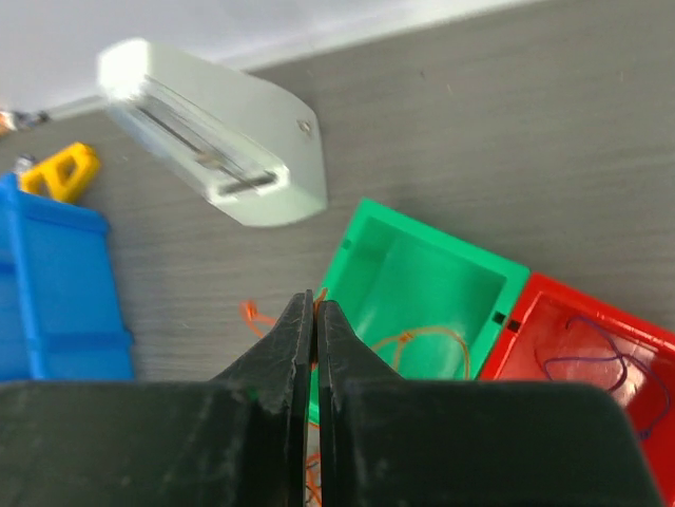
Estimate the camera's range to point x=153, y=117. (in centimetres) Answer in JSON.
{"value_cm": 27.8}
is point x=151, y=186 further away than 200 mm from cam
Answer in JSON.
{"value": true}
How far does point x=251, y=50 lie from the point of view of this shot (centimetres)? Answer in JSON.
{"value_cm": 47.5}
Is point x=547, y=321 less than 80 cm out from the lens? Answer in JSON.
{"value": true}
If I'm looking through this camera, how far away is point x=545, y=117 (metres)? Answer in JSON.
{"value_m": 0.363}
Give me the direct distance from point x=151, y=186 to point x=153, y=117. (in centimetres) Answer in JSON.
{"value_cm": 24.5}
